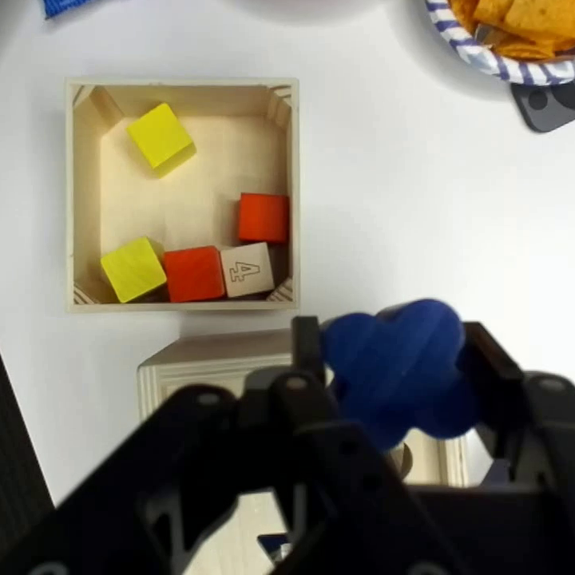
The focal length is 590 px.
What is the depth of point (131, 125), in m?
0.356
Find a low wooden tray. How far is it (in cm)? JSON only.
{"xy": [71, 192], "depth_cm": 32.6}
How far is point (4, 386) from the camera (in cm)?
114.3
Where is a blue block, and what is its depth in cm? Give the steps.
Location: (402, 366)
Opposite edges: (387, 310), (411, 429)
Size in the image = sqrt((411 - 387)**2 + (429 - 310)**2) = 121 px
Real size ~ 3.0 cm
Depth = focal length * real size / size in the image = 590 * 3.0 / 121 = 14.6 cm
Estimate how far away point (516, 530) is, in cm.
8.7
